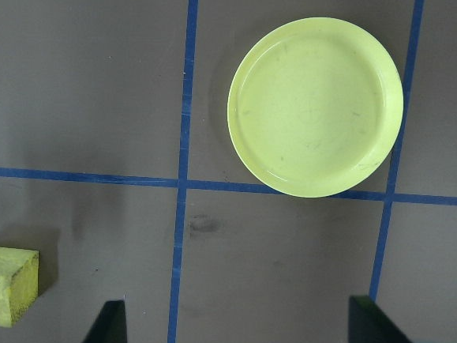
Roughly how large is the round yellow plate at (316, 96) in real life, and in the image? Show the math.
Actual size ≈ 18.5 cm
Opposite edges: (314, 17), (314, 196)
Size in pixels = 196 - 17 = 179 px
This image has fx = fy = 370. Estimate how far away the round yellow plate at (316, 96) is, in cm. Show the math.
Distance from the camera = focal length * actual size / size in pixels = 370 * 18.5 / 179 = 38.2 cm
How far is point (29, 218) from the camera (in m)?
0.412
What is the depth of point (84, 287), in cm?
43.0
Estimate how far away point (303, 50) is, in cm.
38.1
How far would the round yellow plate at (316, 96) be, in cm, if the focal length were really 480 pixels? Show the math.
Distance from the camera = focal length * actual size / size in pixels = 480 * 18.5 / 179 = 49.6 cm
